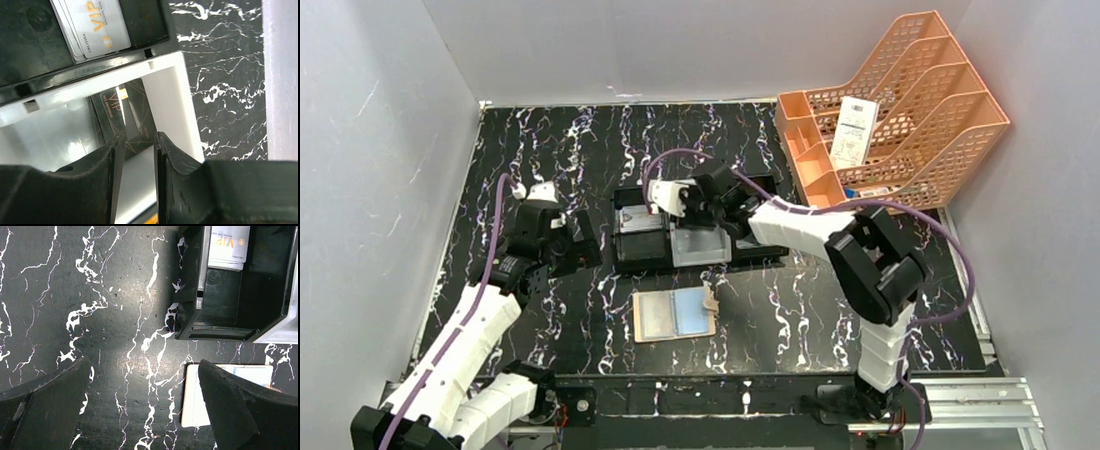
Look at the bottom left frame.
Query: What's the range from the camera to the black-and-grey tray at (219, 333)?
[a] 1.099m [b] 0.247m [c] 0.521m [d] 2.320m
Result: b
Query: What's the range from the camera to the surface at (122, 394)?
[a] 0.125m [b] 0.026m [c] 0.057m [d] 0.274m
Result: d
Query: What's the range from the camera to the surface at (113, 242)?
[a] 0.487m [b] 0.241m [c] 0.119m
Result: b
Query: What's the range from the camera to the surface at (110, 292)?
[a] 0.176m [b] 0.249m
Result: b
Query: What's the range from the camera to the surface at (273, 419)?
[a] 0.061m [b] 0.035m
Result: a
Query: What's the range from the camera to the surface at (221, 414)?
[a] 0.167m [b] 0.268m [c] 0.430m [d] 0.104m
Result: d
